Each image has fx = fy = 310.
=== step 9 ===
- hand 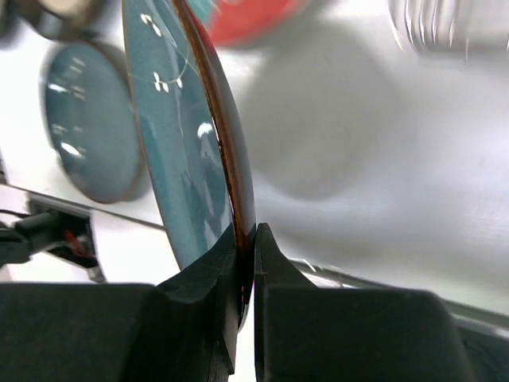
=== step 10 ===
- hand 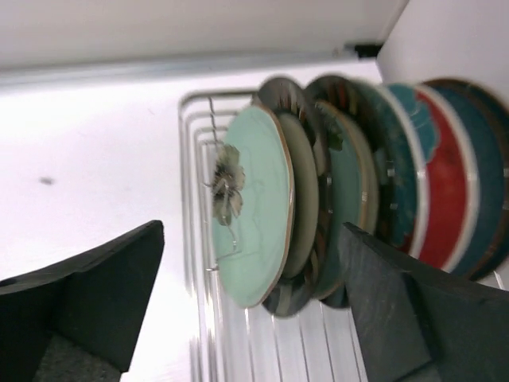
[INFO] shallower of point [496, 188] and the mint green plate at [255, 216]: Point [496, 188].
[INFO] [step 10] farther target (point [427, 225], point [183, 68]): Point [183, 68].
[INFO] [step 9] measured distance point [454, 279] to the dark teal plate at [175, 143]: 24.2 cm.
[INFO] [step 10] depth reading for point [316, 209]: 23.3 cm.
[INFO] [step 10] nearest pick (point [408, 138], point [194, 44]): Point [408, 138].
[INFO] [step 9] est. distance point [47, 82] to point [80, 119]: 6.7 cm.
